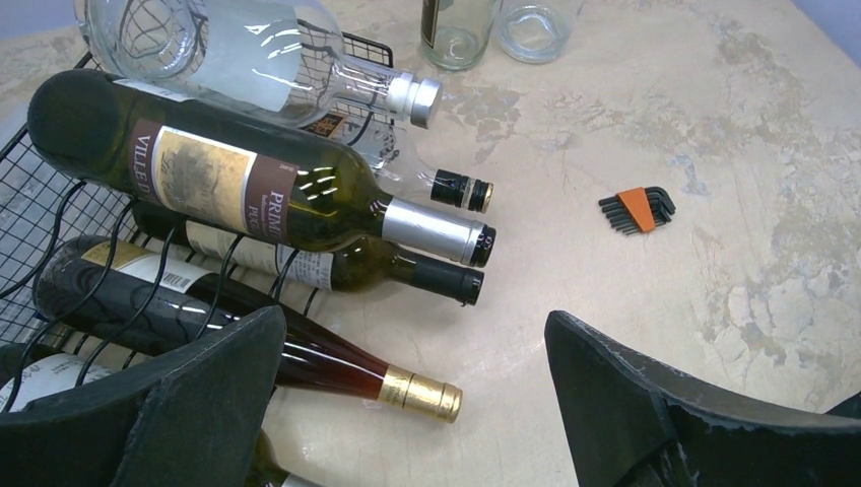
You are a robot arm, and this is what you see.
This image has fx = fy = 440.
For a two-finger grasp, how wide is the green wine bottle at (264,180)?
2.7 inches.

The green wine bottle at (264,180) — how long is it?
11.4 inches.

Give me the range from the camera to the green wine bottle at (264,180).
9.8 inches.

